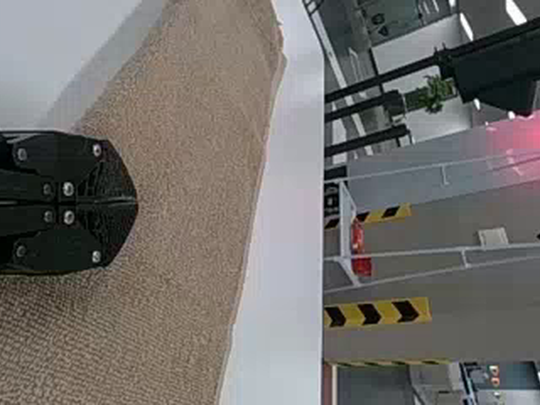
what is distance of the spot at 373,307 to the camera
Report lengths in feet.
Answer:
6.6ft
what is distance of the spot at 373,323 to the camera
Report lengths in feet.
Answer:
6.6ft
what is distance of the spot at 502,280 to the camera
Report lengths in feet.
Answer:
5.8ft
